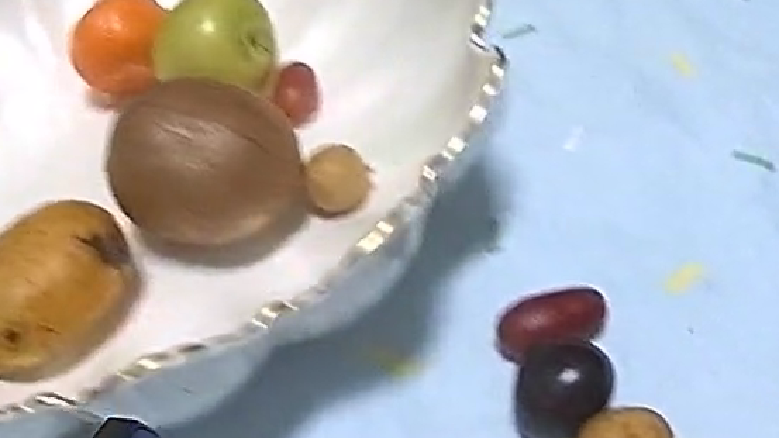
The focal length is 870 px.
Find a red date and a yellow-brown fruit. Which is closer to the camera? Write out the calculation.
Red date: pixel (551, 321), depth ≈ 24.4 cm
Yellow-brown fruit: pixel (27, 293), depth ≈ 22.1 cm
Comparison: 22.1 < 24.4
Closer: yellow-brown fruit
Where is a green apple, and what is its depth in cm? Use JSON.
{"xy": [217, 37], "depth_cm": 29.8}
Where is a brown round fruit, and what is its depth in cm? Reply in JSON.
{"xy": [206, 166], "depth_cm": 24.6}
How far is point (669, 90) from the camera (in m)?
0.334
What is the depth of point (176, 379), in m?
0.176
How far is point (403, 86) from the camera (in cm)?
31.0
